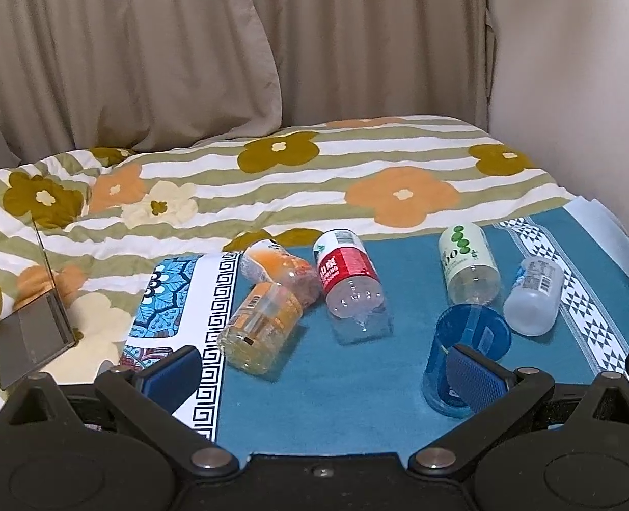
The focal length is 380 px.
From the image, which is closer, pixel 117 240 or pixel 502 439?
pixel 502 439

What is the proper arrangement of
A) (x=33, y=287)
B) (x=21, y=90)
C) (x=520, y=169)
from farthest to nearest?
(x=21, y=90)
(x=520, y=169)
(x=33, y=287)

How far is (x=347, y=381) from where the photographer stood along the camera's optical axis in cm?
34.8

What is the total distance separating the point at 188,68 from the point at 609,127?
4.593ft

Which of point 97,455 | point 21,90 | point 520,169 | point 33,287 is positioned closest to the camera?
point 97,455

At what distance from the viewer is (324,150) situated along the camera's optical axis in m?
1.129

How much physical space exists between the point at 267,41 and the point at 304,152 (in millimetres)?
431

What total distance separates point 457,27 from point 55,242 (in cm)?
163.0

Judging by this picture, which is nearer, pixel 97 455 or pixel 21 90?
pixel 97 455

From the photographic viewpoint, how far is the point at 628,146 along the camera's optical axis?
0.710m

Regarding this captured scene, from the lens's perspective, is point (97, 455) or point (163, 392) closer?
point (97, 455)

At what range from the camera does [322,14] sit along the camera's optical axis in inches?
48.10

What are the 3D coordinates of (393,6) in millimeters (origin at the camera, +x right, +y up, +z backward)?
(298, 957, -1211)

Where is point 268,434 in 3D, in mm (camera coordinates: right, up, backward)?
(-42, -159, -311)

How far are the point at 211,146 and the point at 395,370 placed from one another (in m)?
1.113

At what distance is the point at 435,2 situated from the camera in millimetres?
1201

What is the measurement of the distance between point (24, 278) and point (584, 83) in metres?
1.646

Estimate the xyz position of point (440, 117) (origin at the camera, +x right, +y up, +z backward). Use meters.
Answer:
(0.492, 0.542, -1.364)

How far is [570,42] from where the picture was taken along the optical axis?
80.8 cm

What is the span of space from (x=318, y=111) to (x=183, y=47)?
1.947 ft

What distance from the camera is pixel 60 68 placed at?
1.116m

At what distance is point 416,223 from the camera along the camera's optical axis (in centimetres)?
83.7

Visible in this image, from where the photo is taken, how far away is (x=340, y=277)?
1.240ft
